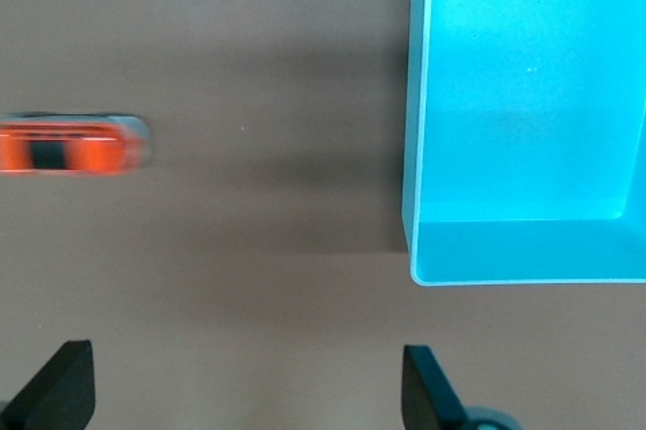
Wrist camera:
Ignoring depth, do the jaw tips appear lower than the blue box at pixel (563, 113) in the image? Yes.
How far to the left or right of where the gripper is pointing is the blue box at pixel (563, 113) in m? 0.270 m to the right or so.
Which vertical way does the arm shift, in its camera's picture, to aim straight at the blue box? Looks like up.
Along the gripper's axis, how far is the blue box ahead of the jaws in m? About 0.330 m, forward only.
